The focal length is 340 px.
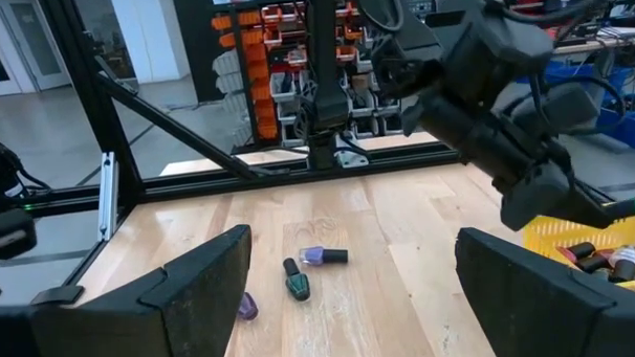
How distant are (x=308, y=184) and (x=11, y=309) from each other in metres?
0.590

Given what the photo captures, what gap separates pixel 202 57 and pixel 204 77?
260 millimetres

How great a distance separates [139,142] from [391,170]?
334.4cm

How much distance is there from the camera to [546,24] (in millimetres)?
282

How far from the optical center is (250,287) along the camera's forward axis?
1.332 feet

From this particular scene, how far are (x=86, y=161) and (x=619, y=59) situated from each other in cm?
446.1

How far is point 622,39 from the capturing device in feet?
6.878

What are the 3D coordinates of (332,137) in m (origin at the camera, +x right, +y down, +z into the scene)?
(0.028, -0.074, 0.617)

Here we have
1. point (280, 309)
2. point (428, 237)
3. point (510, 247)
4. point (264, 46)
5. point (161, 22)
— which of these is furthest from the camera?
point (161, 22)

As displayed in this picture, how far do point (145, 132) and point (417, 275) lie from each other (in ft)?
12.370

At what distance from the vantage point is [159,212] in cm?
58.9

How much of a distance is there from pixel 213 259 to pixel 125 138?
601mm

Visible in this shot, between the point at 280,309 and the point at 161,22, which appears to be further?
the point at 161,22

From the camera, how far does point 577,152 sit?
8.053 feet

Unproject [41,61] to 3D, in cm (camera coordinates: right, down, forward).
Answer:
(-435.0, -184.8, 525.6)

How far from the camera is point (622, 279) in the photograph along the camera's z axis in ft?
1.063

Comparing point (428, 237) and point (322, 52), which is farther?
point (322, 52)

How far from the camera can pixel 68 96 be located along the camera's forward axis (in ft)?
17.265

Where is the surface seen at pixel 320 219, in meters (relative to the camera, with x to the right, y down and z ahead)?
(0.004, 0.063, 0.520)

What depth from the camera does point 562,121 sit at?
298mm

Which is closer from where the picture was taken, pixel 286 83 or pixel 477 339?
pixel 477 339

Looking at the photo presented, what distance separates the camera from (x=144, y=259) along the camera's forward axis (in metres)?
0.474

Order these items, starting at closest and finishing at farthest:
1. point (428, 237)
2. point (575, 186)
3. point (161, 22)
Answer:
point (575, 186)
point (428, 237)
point (161, 22)
